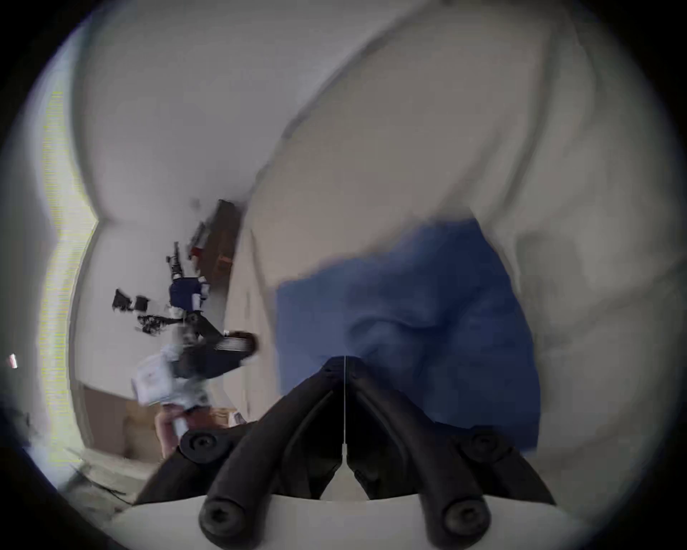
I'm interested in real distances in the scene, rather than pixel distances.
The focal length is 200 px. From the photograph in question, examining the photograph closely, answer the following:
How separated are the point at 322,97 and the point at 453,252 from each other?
3.048ft

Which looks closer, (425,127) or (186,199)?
(425,127)

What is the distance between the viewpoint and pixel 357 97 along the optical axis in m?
0.371

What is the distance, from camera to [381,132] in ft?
0.852

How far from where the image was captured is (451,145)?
0.529 feet

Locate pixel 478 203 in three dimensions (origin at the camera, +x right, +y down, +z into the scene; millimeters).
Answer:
(108, -58, 134)

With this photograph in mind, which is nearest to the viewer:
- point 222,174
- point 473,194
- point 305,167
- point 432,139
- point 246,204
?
point 473,194

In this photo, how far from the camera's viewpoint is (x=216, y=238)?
1438mm

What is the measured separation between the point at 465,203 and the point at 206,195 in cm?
198.4

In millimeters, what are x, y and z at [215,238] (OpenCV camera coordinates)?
(-1042, -304, 1435)

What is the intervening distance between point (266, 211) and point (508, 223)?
0.755 metres

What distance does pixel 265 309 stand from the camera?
18.16 inches

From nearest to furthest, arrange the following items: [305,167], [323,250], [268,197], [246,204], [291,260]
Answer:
[323,250] → [291,260] → [305,167] → [268,197] → [246,204]

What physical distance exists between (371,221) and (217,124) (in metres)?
1.409

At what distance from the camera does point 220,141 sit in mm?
1035

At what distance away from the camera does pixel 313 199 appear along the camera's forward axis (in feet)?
1.249

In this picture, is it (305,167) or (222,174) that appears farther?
(222,174)

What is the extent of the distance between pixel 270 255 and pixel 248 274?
0.263 meters

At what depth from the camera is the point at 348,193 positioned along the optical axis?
0.943ft

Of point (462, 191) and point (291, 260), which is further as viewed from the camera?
point (291, 260)

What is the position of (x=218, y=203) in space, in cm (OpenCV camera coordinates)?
(-114.4, -65.5, 156.1)

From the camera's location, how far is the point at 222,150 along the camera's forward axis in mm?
1107

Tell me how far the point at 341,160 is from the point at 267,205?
0.501 metres
